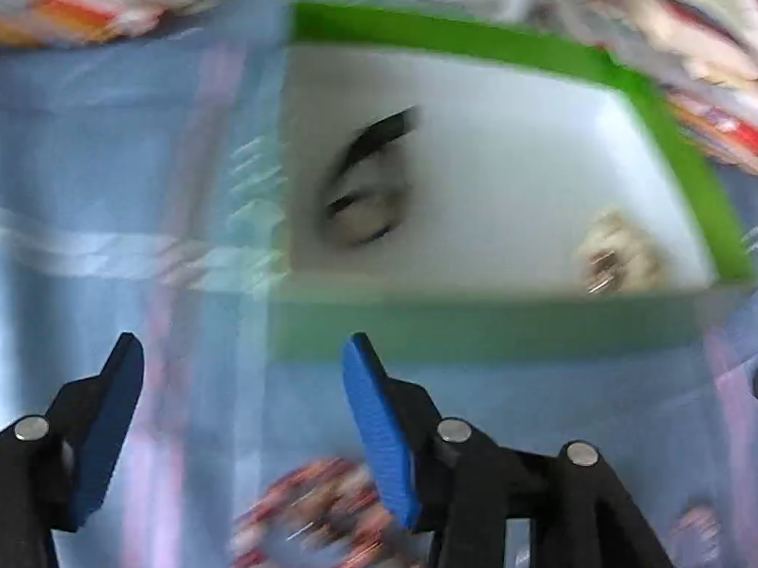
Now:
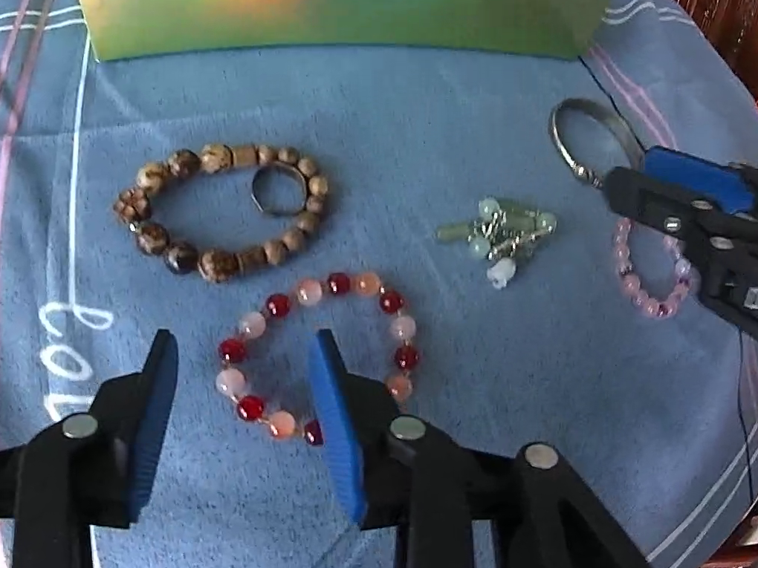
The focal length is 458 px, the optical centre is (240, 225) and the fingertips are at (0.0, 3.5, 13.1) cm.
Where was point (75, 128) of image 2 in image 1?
[251, 444]
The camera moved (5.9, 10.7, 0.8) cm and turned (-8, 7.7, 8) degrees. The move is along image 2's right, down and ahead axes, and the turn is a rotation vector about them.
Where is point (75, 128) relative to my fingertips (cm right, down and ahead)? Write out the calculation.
In image 1: (251, 444)
Lens distortion: too large to triangulate
Estimated depth ≈ 17.9 cm
Right of the camera ≈ -6.9 cm
Down from the camera ≈ -4.1 cm
From the fingertips = (right, down, depth) - fingertips = (-6.9, -4.1, 17.9) - (0.0, 3.5, 13.1) = (-6.9, -7.6, 4.8) cm
Between the fingers? no
